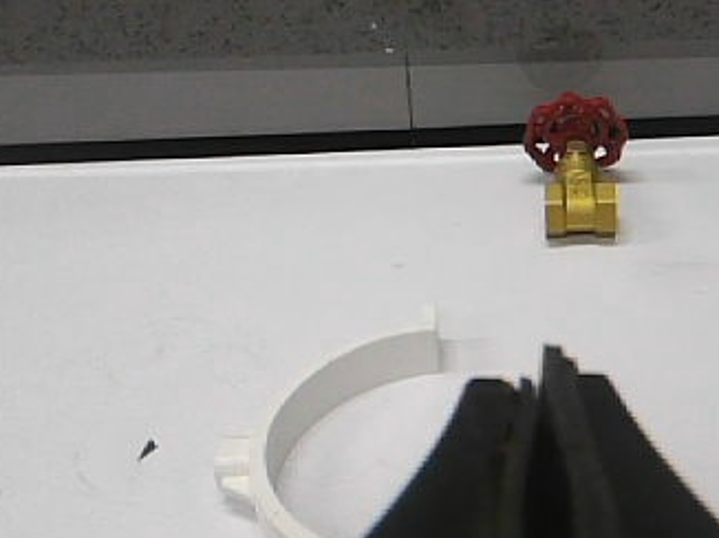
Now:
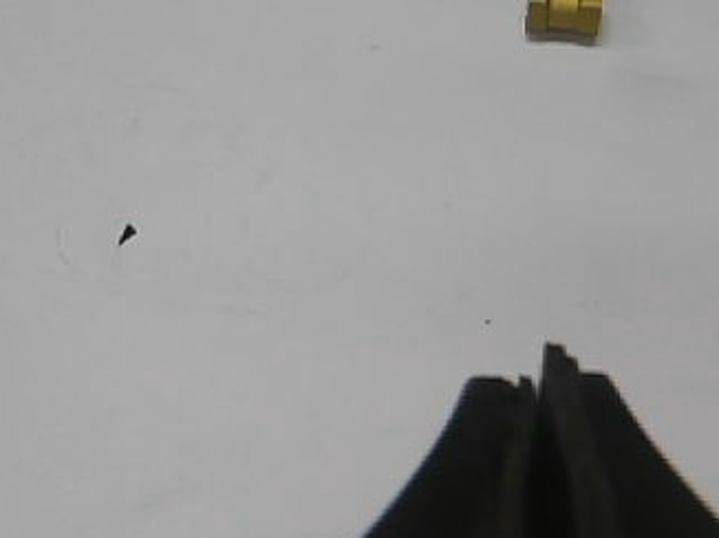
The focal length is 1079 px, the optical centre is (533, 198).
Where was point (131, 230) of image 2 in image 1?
[152, 445]
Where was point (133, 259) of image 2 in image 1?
[153, 470]
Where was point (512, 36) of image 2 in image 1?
[531, 244]
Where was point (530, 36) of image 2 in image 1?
[549, 242]
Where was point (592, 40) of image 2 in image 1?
[611, 240]
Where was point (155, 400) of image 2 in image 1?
out of view
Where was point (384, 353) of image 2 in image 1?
hidden
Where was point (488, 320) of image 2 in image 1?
hidden
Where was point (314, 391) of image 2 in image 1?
out of view
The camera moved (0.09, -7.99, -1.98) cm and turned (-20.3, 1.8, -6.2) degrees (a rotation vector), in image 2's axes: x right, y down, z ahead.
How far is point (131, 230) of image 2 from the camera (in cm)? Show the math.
Match in image 1: (152, 445)
Lens distortion: small
With the camera's turn undone = (152, 445) rotated by (20.3, -1.8, 6.2) degrees = (114, 14)
Disparity in y = 14 - 230 = -216 px
Pixels from centre = 14 - 198 = -184 px
Depth = (focal length × move down - pixels from centre × move ahead) / disparity = (1079 × (-7.99) - (-184) × (-1.98)) / (-216) = (-8621.21 - 364.32) / (-216) = -8985.53 / (-216) = 41.6 cm
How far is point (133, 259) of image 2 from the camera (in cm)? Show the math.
Match in image 1: (153, 470)
Lens distortion: small
With the camera's turn undone = (153, 470) rotated by (20.3, -1.8, 6.2) degrees = (115, 39)
Disparity in y = 39 - 259 = -220 px
Pixels from centre = 39 - 198 = -159 px
Depth = (focal length × move down - pixels from centre × move ahead) / disparity = (1079 × (-7.99) - (-159) × (-1.98)) / (-220) = (-8621.21 - 314.82) / (-220) = -8936.03 / (-220) = 40.6 cm
